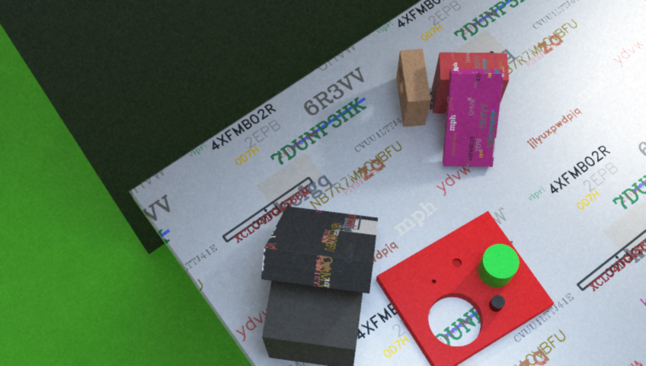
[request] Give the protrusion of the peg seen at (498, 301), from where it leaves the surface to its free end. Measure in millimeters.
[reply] 14 mm
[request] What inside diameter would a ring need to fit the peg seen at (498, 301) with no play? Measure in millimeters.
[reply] 13 mm
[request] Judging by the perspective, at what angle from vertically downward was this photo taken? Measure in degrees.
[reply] 23°
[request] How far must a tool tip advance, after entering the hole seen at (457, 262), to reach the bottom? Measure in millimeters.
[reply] 6 mm
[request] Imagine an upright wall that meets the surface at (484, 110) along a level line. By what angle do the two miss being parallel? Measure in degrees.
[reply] 37°
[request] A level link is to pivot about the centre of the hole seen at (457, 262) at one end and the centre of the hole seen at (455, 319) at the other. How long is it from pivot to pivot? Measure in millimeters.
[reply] 56 mm
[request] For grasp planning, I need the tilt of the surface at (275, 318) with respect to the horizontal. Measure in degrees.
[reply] 0°
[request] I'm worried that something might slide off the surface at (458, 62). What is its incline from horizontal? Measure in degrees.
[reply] 0°
